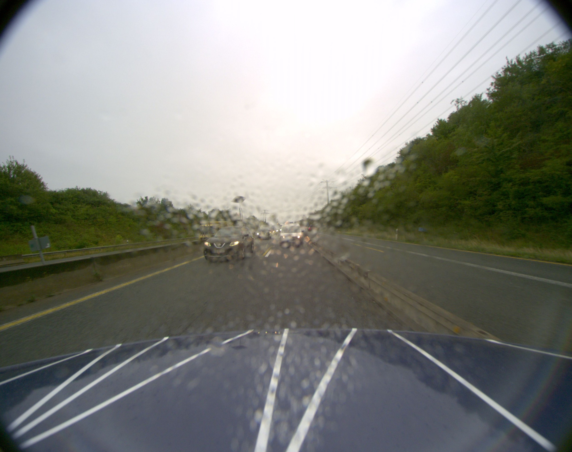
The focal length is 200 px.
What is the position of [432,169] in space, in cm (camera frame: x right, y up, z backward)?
(1731, 700, -2392)

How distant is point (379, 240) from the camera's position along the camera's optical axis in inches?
774

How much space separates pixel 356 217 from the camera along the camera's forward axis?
112ft

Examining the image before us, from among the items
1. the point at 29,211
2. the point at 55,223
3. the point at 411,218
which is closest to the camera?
the point at 411,218

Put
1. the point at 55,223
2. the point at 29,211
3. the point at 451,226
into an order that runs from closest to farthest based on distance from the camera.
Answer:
1. the point at 451,226
2. the point at 29,211
3. the point at 55,223

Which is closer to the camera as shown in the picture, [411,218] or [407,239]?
[407,239]

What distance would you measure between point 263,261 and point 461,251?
417 inches

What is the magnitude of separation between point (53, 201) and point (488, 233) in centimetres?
5228

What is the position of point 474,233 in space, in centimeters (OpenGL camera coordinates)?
(1252, -36, -1345)

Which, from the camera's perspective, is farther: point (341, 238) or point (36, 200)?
point (36, 200)

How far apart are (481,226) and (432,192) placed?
7.12m

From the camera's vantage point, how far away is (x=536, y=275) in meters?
5.88

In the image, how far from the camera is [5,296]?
4313 millimetres

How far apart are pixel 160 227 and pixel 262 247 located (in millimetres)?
39924

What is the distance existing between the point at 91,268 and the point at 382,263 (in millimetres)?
10358

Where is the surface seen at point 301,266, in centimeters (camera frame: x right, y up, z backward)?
(61, -160, -848)

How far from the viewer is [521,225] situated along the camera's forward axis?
11.1 m

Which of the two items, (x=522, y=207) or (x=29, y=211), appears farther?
(x=29, y=211)

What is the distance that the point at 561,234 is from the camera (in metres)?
9.18

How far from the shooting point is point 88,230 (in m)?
31.3

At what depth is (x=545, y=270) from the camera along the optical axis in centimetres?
642

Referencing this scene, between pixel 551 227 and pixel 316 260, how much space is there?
11250 millimetres

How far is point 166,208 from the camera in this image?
5624 cm
